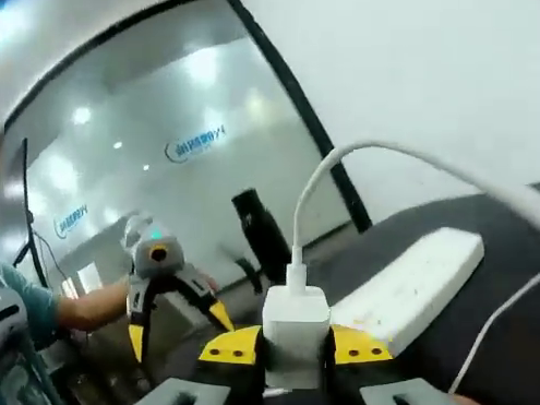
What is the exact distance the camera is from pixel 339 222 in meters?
0.830

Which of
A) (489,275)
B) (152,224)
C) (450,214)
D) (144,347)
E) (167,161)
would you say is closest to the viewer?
(489,275)

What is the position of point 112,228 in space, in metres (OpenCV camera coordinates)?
(-0.612, 0.086, 0.734)

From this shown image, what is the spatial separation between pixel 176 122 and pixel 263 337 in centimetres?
88.8

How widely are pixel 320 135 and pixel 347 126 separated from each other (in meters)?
0.160

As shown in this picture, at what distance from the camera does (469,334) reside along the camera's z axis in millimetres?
98

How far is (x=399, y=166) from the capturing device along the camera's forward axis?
0.541 metres

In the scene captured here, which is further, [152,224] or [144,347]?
[152,224]

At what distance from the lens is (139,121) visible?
794 mm

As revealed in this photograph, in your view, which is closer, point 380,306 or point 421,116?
point 380,306

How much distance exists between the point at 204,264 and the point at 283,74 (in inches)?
31.64

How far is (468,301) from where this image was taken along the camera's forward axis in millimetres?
129

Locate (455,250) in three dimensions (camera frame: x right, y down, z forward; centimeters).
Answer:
(18.7, 4.6, 17.4)

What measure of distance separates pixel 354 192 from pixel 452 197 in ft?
1.341

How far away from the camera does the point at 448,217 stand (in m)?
0.329

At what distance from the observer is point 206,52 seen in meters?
0.865

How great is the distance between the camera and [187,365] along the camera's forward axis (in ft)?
0.926

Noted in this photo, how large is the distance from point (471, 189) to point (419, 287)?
1.178 feet

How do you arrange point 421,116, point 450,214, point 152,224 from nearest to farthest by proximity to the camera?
point 152,224, point 450,214, point 421,116

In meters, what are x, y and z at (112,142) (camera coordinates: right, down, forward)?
(-0.660, -0.257, 0.770)

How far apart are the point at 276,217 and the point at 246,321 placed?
1.539 feet

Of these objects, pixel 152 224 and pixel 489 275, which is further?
pixel 152 224

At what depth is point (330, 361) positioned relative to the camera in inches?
3.21
